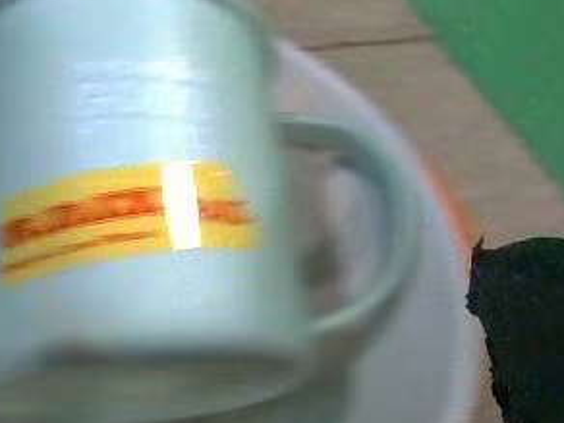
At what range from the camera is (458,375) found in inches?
7.22

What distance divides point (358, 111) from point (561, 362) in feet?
0.444

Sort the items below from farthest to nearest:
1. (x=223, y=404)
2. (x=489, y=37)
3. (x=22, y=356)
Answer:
1. (x=489, y=37)
2. (x=223, y=404)
3. (x=22, y=356)

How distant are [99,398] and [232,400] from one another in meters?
0.032

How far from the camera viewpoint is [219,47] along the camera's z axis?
17.0 centimetres

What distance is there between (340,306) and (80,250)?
3.31 inches

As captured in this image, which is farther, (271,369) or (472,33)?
(472,33)

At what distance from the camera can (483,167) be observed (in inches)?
13.02

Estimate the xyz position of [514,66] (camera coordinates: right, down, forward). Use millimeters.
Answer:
(96, -61, 344)

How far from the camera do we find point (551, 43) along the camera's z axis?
32.9cm

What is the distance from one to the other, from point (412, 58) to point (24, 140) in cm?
24.5

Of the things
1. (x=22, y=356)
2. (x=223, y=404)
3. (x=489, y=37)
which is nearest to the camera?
(x=22, y=356)

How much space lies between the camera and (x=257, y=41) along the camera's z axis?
18.8cm

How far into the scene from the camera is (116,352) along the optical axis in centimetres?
13.7

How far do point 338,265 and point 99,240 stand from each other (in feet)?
0.280

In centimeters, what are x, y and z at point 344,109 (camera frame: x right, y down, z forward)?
(1.6, -2.8, 21.7)

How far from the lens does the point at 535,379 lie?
0.092 metres

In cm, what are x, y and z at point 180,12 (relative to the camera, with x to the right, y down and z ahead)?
(-2.2, -4.3, 16.6)

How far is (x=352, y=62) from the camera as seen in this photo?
1.137ft

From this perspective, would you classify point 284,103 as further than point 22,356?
Yes

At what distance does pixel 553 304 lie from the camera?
0.090m

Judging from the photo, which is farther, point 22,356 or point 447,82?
point 447,82
